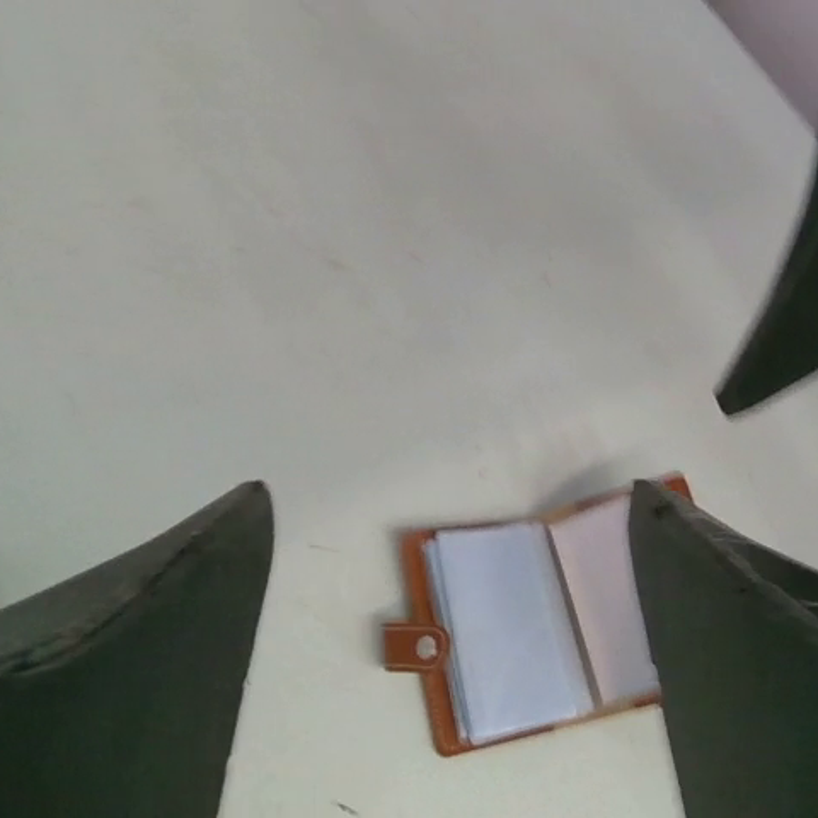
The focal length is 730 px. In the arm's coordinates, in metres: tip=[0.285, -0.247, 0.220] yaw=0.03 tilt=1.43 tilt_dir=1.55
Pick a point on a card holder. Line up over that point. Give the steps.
Card holder: at (420, 646)
Going straight down, the gripper lands at: (311, 690)
Error right in the picture ≈ 0.046 m
Error up in the picture ≈ 0.019 m
Picture right, in the arm's axes = (cos(yaw), sin(yaw)) = (cos(0.03), sin(0.03)) = (1.000, 0.030)
Picture up, in the arm's axes = (-sin(yaw), cos(yaw)) = (-0.030, 1.000)
Move = error right × picture right + error up × picture up = 0.046 × (1.000, 0.030) + 0.019 × (-0.030, 1.000) = (0.045, 0.020) m
Target = tip + move = (0.285, -0.247) + (0.045, 0.020) = (0.330, -0.227) m
Distance to move = √(0.045² + 0.020²) = 0.049 m
Lined up already (within 0.02 m)? 0.049 ≥ 0.02, so no
